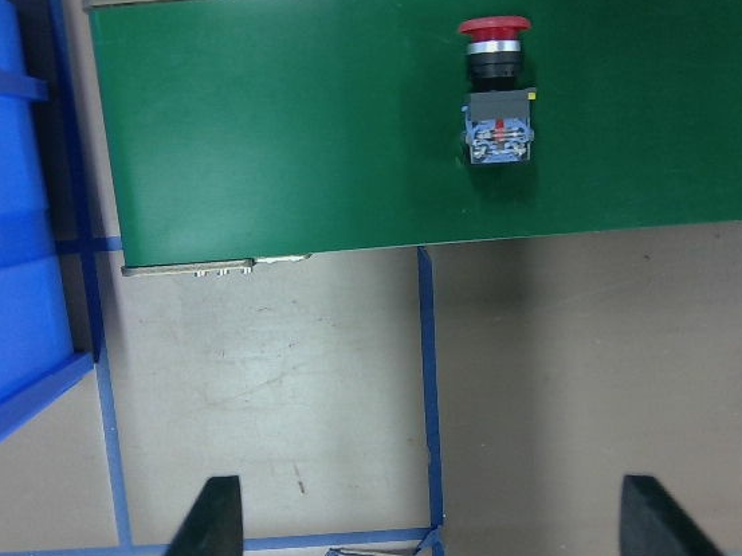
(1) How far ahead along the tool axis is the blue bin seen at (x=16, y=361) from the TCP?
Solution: About 21.4 centimeters, forward only.
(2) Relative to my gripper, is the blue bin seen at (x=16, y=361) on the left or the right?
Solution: That's left.
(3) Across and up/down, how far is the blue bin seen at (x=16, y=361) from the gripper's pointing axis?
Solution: You'd move 24.0 centimeters to the left and 2.6 centimeters down.
